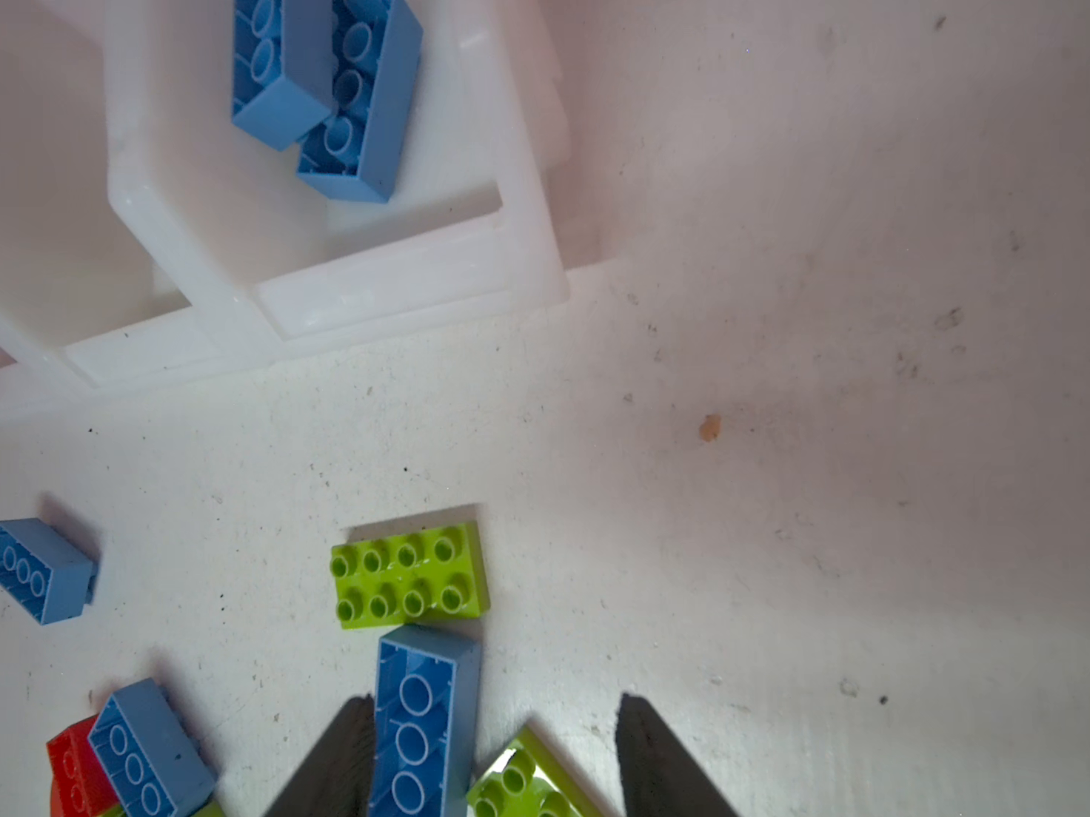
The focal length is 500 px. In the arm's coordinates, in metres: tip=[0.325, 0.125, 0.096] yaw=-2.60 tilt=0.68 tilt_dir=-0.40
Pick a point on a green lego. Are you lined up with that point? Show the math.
Green lego: at (545, 815)
Spot straight below the gripper: (590, 615)
Gap right in the picture ≈ -0.015 m
Gap up in the picture ≈ -0.061 m
Picture right, in the arm's axes = (cos(yaw), sin(yaw)) = (cos(-2.60), sin(-2.60)) = (-0.857, -0.516)
Picture up, in the arm's axes = (-sin(yaw), cos(yaw)) = (0.516, -0.857)
Move = gap right × picture right + gap up × picture up = -0.015 × (-0.857, -0.516) + (-0.061) × (0.516, -0.857) = (-0.019, 0.060) m
Goal = tip + move = (0.325, 0.125) + (-0.019, 0.060) = (0.306, 0.185) m
Length of the move = √((-0.019)² + 0.060²) = 0.063 m
Lined up (within 0.02 m)? 0.063 ≥ 0.02, so no
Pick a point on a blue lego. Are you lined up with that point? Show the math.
Blue lego: at (421, 738)
Spot straight below the gripper: (590, 615)
Gap right in the picture ≈ -0.060 m
Gap up in the picture ≈ -0.045 m
Picture right, in the arm's axes = (cos(yaw), sin(yaw)) = (cos(-2.60), sin(-2.60)) = (-0.857, -0.516)
Picture up, in the arm's axes = (-sin(yaw), cos(yaw)) = (0.516, -0.857)
Move = gap right × picture right + gap up × picture up = -0.060 × (-0.857, -0.516) + (-0.045) × (0.516, -0.857) = (0.028, 0.070) m
Goal = tip + move = (0.325, 0.125) + (0.028, 0.070) = (0.353, 0.195) m
Length of the move = √(0.028² + 0.070²) = 0.075 m
Lined up (within 0.02 m)? 0.075 ≥ 0.02, so no
